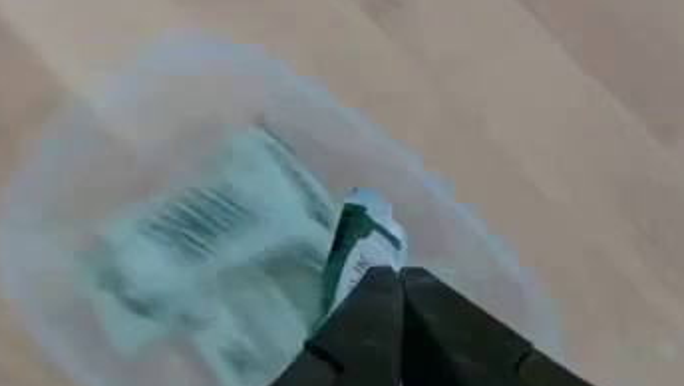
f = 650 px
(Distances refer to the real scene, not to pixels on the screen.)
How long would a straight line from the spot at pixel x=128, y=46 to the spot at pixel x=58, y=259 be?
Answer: 7.7 centimetres.
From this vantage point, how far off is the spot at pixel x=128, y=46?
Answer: 22.5 centimetres.
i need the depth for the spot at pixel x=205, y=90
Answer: 22.7 centimetres.
